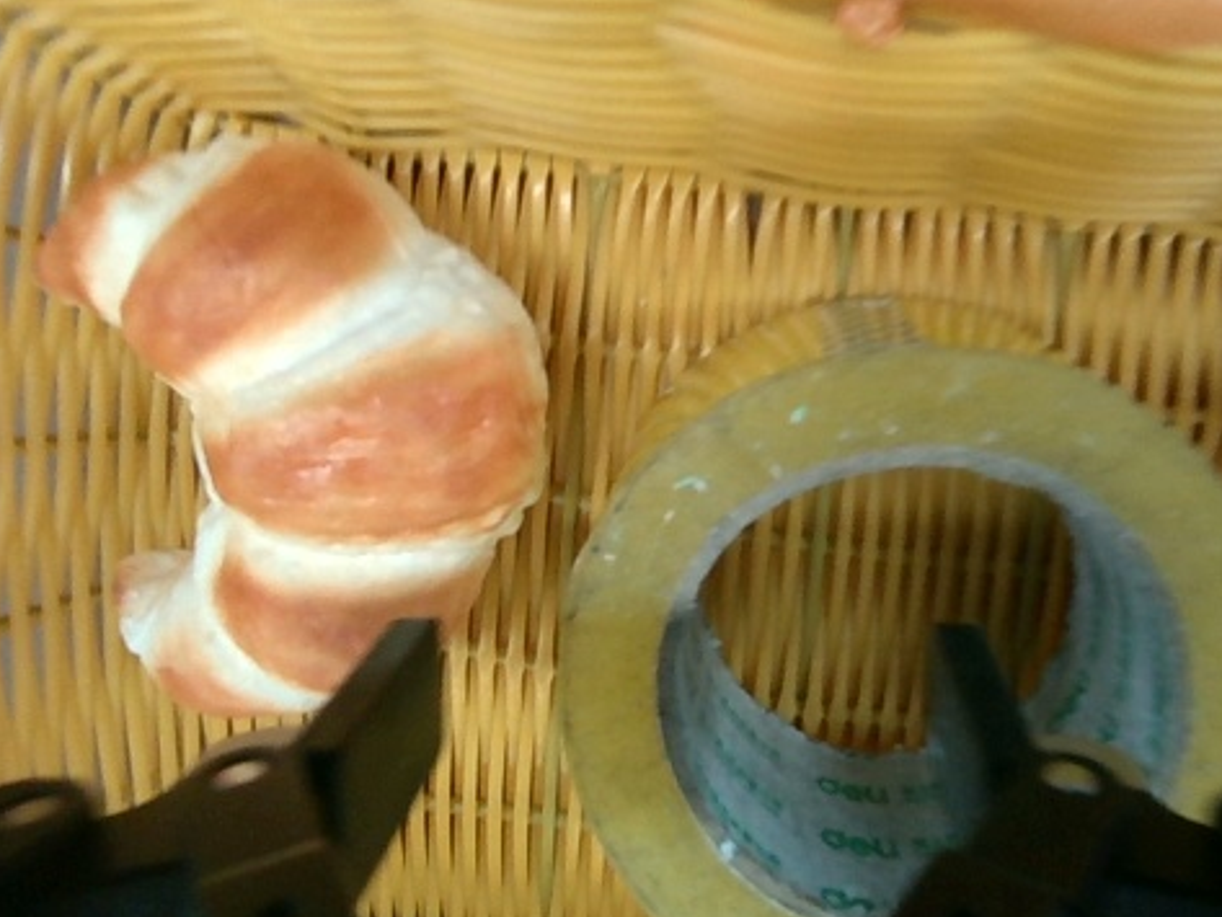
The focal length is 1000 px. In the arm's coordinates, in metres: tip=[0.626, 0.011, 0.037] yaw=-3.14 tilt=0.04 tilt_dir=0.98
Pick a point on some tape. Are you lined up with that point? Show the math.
Tape: pixel (931, 592)
Spot straight below the gripper: (684, 696)
Gap right in the image: about 0.046 m
Gap up in the image: about 0.002 m
Image right, in the arm's axes = (cos(yaw), sin(yaw)) = (cos(-3.14), sin(-3.14)) = (-1.000, -0.002)
Image up, in the arm's axes = (-sin(yaw), cos(yaw)) = (0.002, -1.000)
Move = gap right * image right + gap up * image up = 0.046 * (-1.000, -0.002) + 0.002 * (0.002, -1.000) = (-0.046, -0.002) m
Goal = tip + move = (0.626, 0.011) + (-0.046, -0.002) = (0.580, 0.009) m
Distance to move = sqrt((-0.046)^2 + (-0.002)^2) = 0.046 m
Lined up (within 0.02 m)? 0.046 >= 0.02, so no
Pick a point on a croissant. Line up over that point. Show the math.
Croissant: pixel (329, 414)
Spot straight below the gripper: (684, 696)
Gap right in the image: about -0.050 m
Gap up in the image: about 0.052 m
Image right, in the arm's axes = (cos(yaw), sin(yaw)) = (cos(-3.14), sin(-3.14)) = (-1.000, -0.002)
Image up, in the arm's axes = (-sin(yaw), cos(yaw)) = (0.002, -1.000)
Move = gap right * image right + gap up * image up = -0.050 * (-1.000, -0.002) + 0.052 * (0.002, -1.000) = (0.050, -0.052) m
Goal = tip + move = (0.626, 0.011) + (0.050, -0.052) = (0.676, -0.041) m
Distance to move = sqrt(0.050^2 + (-0.052)^2) = 0.072 m
Lined up to begin with (within 0.02 m)? 0.072 >= 0.02, so no
